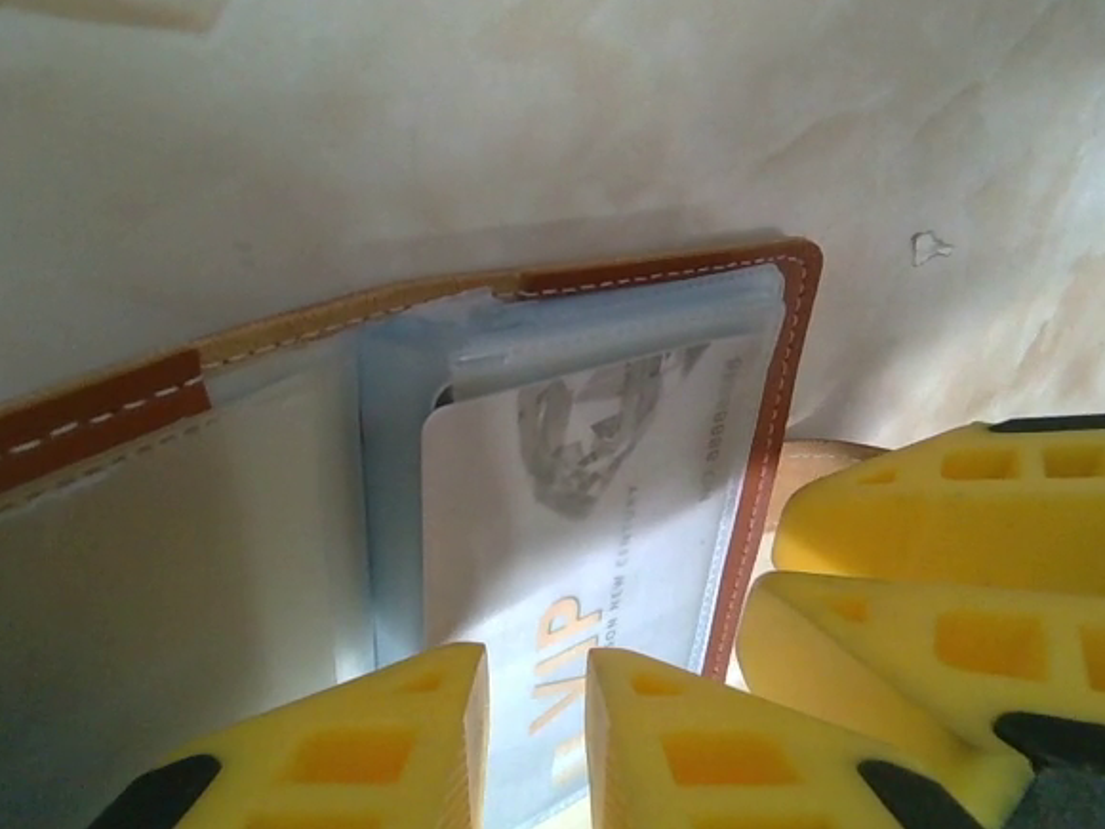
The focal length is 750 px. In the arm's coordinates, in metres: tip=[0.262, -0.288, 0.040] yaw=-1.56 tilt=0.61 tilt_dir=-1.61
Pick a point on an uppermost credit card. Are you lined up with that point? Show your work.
Uppermost credit card: pixel (583, 517)
Going straight down, the gripper lands at: (490, 628)
Gap right in the image ~ 0.015 m
Gap up in the image ~ 0.013 m
Image right, in the arm's axes = (cos(yaw), sin(yaw)) = (cos(-1.56), sin(-1.56)) = (0.011, -1.000)
Image up, in the arm's axes = (-sin(yaw), cos(yaw)) = (1.000, 0.011)
Move = gap right * image right + gap up * image up = 0.015 * (0.011, -1.000) + 0.013 * (1.000, 0.011) = (0.013, -0.015) m
New position = tip + move = (0.262, -0.288) + (0.013, -0.015) = (0.275, -0.303) m
Length of the move = sqrt(0.013**2 + (-0.015)**2) = 0.01985 m
Lined up (within 0.02 m)? 0.01985 < 0.02, so yes
